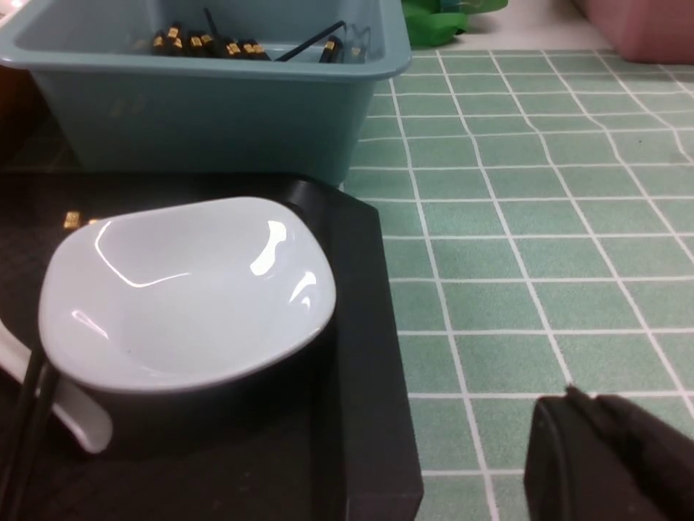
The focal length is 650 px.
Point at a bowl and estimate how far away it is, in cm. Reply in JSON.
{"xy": [187, 288], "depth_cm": 33.4}
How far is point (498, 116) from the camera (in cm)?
51.4
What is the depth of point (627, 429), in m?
0.097
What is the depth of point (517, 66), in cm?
59.1
